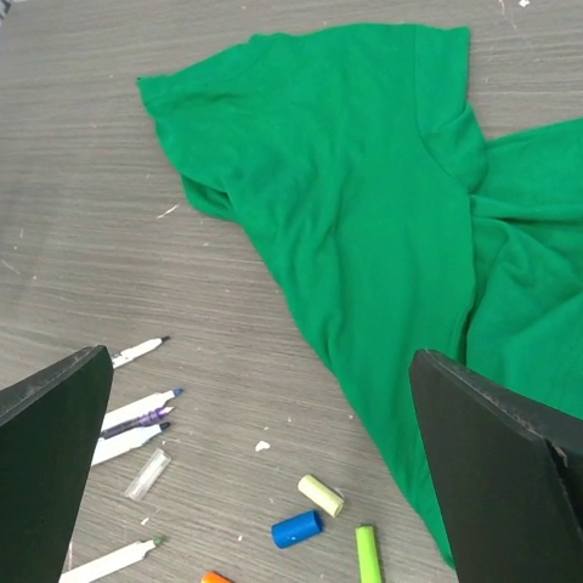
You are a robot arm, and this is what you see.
TCP to the purple pen along tool axis: 111 millimetres
fingertips → the blue cap near (300, 527): 225 millimetres
the purple pen lateral side: left
